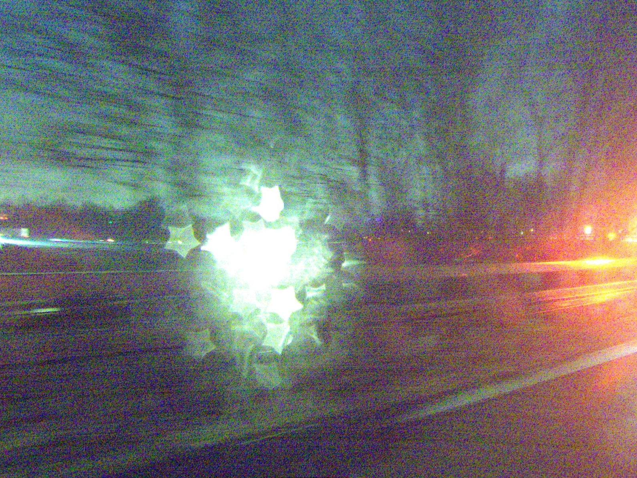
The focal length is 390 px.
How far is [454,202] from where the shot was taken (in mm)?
12789

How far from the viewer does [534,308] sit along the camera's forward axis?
6.58 m

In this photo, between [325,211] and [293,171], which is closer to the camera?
[293,171]

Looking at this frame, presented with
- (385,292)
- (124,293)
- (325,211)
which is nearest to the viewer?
(124,293)

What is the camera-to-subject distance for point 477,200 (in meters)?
12.7

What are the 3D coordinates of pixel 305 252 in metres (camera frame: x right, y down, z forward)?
(-0.47, 0.46, 13.85)

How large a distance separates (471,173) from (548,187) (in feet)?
28.9

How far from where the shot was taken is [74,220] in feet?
22.2

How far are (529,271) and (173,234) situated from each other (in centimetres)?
858

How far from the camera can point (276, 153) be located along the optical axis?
8088 millimetres

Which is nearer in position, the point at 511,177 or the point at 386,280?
the point at 386,280

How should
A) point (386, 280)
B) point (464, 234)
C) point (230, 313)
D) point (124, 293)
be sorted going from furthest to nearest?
point (464, 234) > point (230, 313) > point (386, 280) > point (124, 293)

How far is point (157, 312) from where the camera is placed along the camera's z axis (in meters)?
10.5

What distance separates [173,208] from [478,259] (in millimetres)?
7649

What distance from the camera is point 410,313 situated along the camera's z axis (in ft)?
15.6

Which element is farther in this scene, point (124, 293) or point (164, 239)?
point (164, 239)

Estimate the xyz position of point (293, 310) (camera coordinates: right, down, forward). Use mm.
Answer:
(-1071, 2931, 16651)

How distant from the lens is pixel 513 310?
6200 millimetres

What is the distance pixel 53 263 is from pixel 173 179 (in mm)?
5936

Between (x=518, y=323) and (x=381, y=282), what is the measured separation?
3909 mm

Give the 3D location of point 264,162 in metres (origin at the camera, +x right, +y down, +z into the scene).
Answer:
(-1.19, -1.59, 8.50)

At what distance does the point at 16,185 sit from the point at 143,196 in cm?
315

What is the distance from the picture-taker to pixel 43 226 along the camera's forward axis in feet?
22.2
